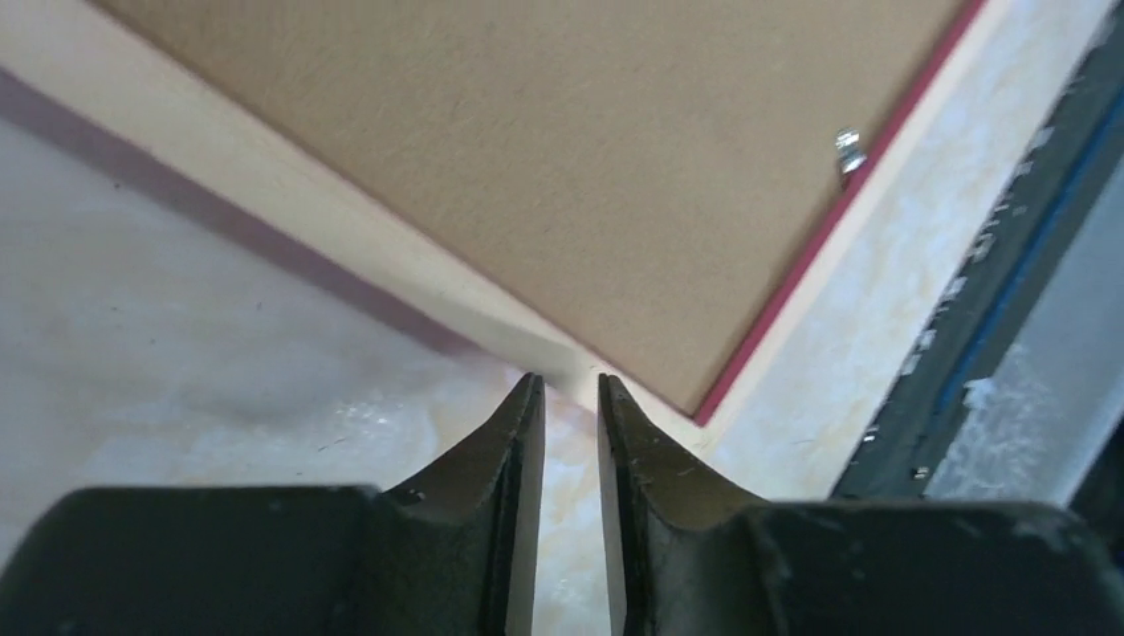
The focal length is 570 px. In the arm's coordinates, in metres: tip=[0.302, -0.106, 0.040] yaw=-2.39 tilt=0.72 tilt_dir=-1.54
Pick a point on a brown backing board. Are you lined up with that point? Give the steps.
Brown backing board: pixel (591, 138)
Going straight down, the gripper lands at: (535, 363)
Gap right in the image ≈ 0.017 m
Gap up in the image ≈ 0.062 m
Image right, in the arm's axes = (cos(yaw), sin(yaw)) = (cos(-2.39), sin(-2.39)) = (-0.731, -0.683)
Image up, in the arm's axes = (-sin(yaw), cos(yaw)) = (0.683, -0.731)
Move = gap right × image right + gap up × image up = 0.017 × (-0.731, -0.683) + 0.062 × (0.683, -0.731) = (0.030, -0.057) m
Goal = tip + move = (0.302, -0.106) + (0.030, -0.057) = (0.332, -0.163) m
Length of the move = √(0.030² + (-0.057)²) = 0.064 m
Lined up (within 0.02 m)? 0.064 ≥ 0.02, so no
